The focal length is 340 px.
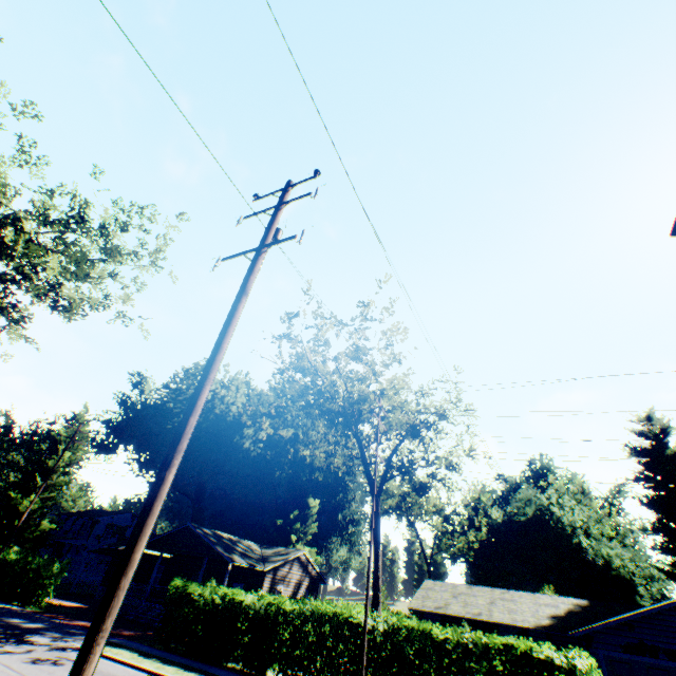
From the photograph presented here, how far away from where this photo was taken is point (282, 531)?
1993 inches

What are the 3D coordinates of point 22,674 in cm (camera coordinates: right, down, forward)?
(-1018, 1086, 1091)

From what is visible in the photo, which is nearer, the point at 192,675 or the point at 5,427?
the point at 192,675

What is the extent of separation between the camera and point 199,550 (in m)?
27.5

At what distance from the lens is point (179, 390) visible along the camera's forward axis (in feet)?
194

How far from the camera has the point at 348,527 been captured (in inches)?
2368

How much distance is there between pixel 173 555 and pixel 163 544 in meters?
4.07

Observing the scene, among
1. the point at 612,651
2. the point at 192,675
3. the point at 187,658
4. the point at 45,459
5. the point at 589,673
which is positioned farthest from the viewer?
the point at 45,459

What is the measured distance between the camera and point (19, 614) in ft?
65.5

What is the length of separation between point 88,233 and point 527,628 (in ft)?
118

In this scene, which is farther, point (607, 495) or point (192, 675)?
point (607, 495)

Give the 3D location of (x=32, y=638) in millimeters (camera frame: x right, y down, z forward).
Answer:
(-13903, 13662, 15367)

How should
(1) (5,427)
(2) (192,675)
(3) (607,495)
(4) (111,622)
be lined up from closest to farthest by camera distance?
(4) (111,622) < (2) (192,675) < (1) (5,427) < (3) (607,495)

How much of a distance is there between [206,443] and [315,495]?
20.7m

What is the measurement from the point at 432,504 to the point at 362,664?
34.7 meters

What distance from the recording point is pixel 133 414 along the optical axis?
206ft

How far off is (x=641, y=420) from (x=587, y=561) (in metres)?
22.3

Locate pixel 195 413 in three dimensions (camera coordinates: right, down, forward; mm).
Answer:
(-2159, 1148, 5137)

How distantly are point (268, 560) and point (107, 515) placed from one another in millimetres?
37790

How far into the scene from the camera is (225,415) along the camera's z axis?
191 ft

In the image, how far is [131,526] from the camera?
56188 mm

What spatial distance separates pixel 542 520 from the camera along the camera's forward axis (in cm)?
4741

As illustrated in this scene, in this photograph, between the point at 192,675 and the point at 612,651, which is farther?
the point at 612,651
